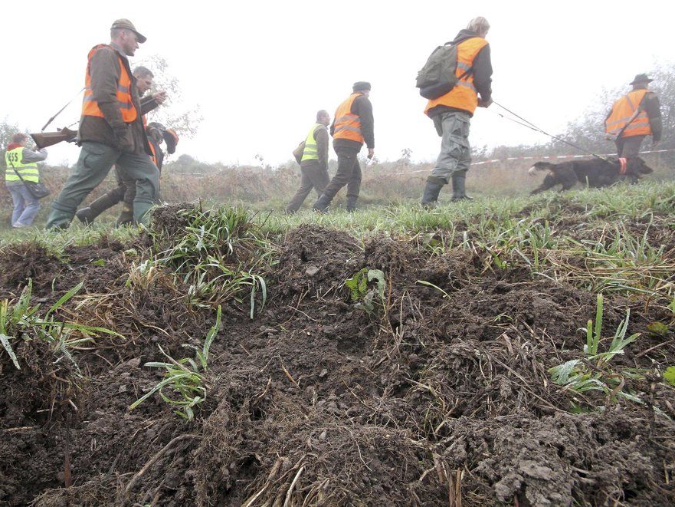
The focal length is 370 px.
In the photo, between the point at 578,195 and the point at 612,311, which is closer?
the point at 612,311

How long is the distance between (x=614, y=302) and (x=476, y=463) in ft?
3.56

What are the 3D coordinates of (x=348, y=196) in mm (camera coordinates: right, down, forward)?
(185, -1022, 6720)

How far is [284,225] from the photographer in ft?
9.45

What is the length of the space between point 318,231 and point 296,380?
1199 mm

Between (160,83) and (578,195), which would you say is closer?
(578,195)

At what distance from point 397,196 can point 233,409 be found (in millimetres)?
8701

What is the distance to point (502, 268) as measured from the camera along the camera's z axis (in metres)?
1.99

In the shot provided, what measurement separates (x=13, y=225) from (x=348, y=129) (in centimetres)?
706

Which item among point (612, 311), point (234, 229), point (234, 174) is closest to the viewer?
point (612, 311)

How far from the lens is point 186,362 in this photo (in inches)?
62.5

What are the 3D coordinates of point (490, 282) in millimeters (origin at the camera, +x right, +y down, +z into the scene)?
(763, 146, 1882)

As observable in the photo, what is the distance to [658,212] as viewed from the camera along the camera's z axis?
9.97 ft

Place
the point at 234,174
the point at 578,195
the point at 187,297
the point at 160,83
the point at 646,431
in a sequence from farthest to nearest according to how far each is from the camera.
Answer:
the point at 160,83 > the point at 234,174 > the point at 578,195 > the point at 187,297 > the point at 646,431

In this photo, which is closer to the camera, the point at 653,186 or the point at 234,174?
the point at 653,186

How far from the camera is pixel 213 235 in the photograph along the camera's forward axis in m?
2.36

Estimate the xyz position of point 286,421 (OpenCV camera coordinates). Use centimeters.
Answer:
(-16, 53, 117)

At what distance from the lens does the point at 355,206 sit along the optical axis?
700 cm

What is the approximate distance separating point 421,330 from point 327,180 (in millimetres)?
6052

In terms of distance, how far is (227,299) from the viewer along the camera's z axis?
2039 mm

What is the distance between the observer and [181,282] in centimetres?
206

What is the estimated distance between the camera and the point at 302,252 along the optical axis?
2248 mm

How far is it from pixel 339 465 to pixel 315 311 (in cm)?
100
